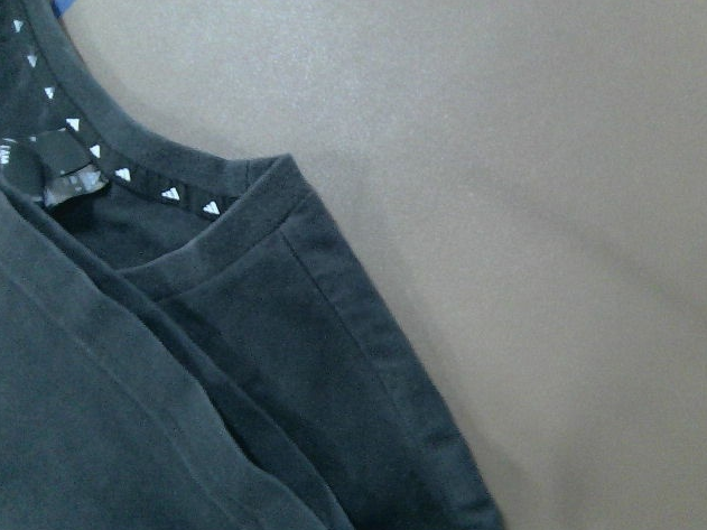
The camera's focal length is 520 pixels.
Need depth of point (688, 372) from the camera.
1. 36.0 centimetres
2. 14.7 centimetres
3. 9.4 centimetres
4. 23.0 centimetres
2

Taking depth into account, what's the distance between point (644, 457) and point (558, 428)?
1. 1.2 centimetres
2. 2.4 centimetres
2

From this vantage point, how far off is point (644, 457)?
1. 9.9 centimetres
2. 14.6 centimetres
2

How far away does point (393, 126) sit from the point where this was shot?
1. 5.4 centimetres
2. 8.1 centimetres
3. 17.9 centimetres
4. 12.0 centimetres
3

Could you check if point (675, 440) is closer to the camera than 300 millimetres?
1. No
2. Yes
2

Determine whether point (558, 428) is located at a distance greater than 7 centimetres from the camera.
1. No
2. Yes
2

